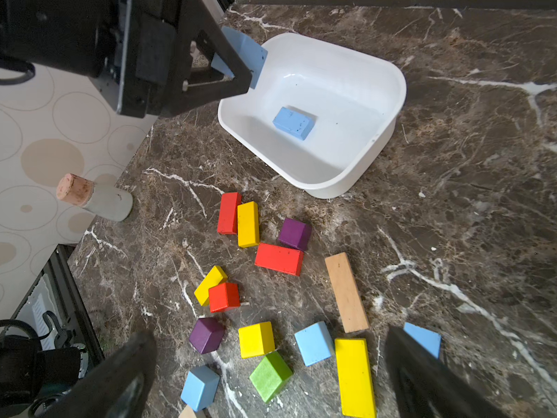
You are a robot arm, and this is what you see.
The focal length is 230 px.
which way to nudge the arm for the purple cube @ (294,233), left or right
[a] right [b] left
[a]
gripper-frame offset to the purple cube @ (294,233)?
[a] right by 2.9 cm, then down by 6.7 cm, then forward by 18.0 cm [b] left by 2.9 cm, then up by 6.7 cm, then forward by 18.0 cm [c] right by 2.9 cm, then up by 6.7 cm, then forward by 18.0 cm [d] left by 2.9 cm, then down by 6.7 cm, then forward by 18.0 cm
[a]
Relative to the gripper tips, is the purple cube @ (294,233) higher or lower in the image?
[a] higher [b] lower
[a]
